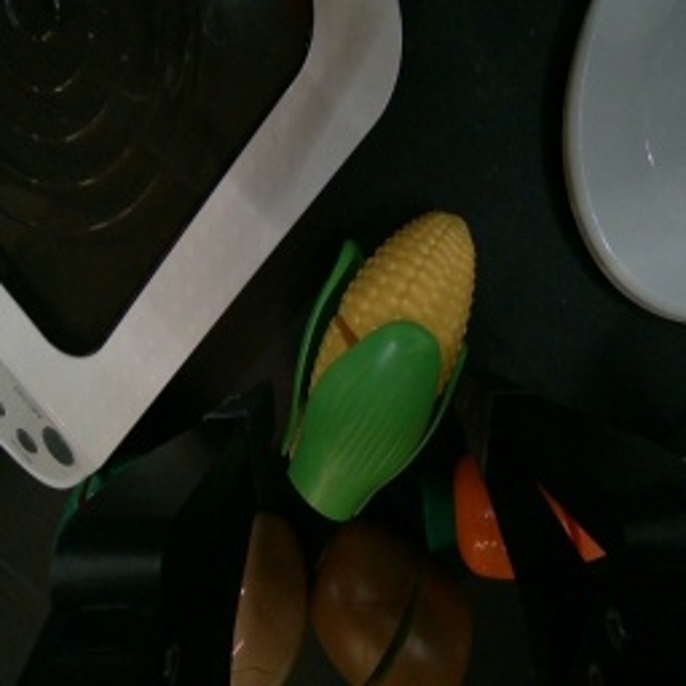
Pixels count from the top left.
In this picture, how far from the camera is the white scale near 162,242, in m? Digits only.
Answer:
0.131
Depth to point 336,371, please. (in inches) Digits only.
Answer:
4.9
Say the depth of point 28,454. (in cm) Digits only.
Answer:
16.3
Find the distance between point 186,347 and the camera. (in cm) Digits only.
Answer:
13.8
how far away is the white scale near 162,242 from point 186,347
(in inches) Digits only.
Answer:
1.0
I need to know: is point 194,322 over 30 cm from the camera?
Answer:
No
